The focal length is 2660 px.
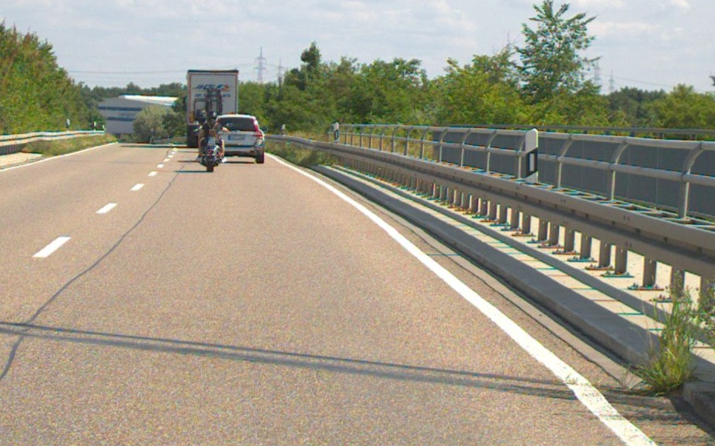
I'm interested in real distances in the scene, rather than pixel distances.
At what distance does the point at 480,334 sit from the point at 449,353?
1429 mm

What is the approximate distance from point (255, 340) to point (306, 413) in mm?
4016

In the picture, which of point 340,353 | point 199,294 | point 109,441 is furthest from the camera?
point 199,294

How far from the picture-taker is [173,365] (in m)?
16.0

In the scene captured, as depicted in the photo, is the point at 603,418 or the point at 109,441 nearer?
the point at 109,441

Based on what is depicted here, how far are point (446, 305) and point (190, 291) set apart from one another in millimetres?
2407

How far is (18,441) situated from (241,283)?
11262 mm

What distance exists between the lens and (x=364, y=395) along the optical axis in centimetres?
1458

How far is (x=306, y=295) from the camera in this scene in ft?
72.6

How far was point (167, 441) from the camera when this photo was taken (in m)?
12.7

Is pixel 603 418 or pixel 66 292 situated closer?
pixel 603 418

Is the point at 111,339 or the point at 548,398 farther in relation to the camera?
the point at 111,339

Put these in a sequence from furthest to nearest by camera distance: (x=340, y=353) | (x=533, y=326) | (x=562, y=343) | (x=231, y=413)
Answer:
(x=533, y=326) > (x=562, y=343) > (x=340, y=353) > (x=231, y=413)

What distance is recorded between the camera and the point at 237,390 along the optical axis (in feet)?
48.4

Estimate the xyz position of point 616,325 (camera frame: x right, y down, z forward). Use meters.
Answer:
(1.79, 0.70, 18.43)

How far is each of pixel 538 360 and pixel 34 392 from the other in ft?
11.6

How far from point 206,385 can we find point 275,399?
0.81m

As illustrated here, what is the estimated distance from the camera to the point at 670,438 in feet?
42.6

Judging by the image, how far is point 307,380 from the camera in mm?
15296

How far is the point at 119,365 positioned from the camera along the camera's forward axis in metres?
16.1

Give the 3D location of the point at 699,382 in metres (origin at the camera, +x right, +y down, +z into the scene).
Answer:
(1.79, 0.82, 13.95)

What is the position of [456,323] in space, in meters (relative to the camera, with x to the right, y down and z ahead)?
(0.73, 0.73, 19.51)

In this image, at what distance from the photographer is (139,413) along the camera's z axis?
45.0 ft
